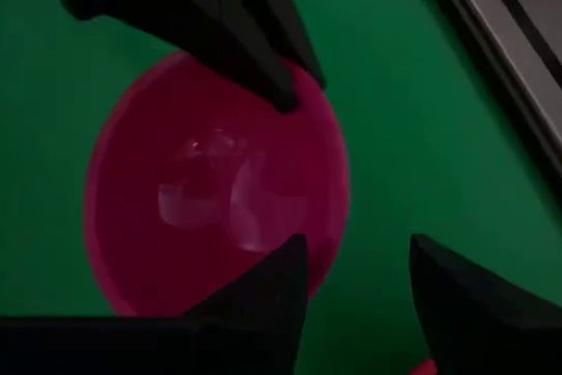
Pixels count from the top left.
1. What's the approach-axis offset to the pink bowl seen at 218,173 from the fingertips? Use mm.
Around 56 mm
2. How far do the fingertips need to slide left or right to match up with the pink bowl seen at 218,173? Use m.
0.06 m left
